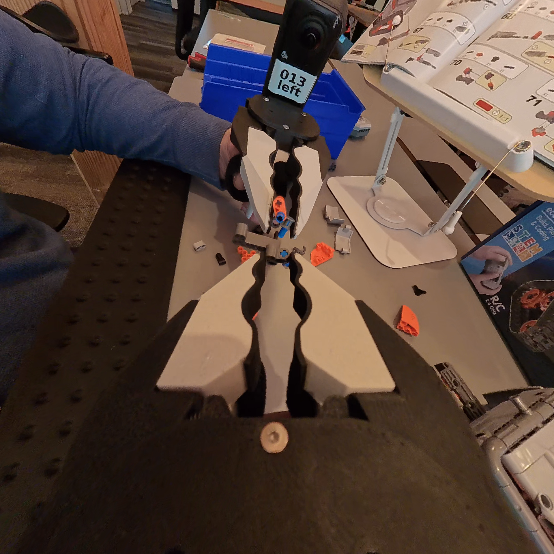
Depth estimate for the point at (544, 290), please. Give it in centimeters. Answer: About 27.2cm.
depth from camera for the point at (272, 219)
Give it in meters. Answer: About 0.166m.
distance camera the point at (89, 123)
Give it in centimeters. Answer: About 29.1cm.
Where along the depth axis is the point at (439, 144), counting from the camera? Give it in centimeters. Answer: About 66.3cm.
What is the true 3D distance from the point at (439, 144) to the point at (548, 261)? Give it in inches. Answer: About 21.7in.
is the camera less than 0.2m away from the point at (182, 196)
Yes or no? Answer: No.
